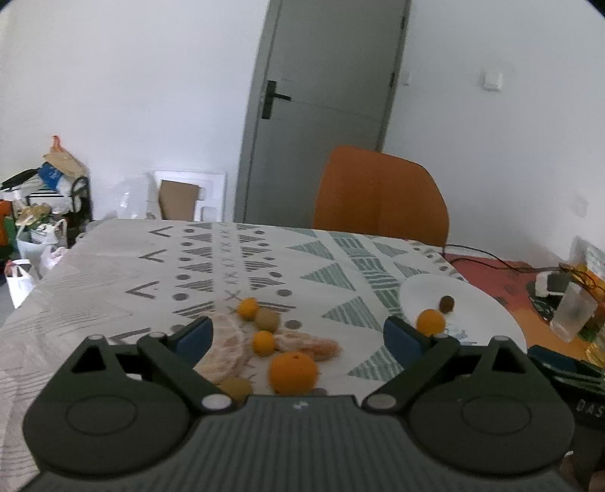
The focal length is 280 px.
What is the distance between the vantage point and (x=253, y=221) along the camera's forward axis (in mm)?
1783

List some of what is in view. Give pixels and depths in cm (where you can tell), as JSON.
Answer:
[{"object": "dark brown fruit", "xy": [447, 304], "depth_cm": 36.7}, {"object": "net bag", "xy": [227, 352]}, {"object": "white plate", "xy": [488, 314], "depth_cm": 35.3}, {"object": "charger", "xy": [548, 282]}, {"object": "orange chair", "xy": [380, 197], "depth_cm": 84.4}, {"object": "ribbed glass", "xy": [573, 310]}]

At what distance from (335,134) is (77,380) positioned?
1771mm

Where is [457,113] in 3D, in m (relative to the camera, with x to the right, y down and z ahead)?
(0.730, -0.648, 1.044)

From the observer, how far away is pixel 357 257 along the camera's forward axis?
1.576 ft

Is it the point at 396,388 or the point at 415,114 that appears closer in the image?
the point at 396,388

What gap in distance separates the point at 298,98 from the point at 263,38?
1.422ft

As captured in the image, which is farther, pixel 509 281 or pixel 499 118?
pixel 499 118

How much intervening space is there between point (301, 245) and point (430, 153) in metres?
1.131

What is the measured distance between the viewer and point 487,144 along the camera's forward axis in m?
0.896

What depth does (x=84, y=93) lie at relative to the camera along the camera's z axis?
112.0cm

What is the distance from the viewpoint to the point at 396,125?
1.548 meters

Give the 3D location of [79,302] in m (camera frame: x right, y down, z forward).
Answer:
(-0.260, 0.059, 0.251)

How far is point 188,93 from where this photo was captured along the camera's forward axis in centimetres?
132.7

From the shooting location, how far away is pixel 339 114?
5.139 ft

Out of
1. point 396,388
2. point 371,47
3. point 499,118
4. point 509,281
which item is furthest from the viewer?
point 371,47

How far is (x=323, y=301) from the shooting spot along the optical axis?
1.160ft

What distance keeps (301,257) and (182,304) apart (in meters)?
0.209
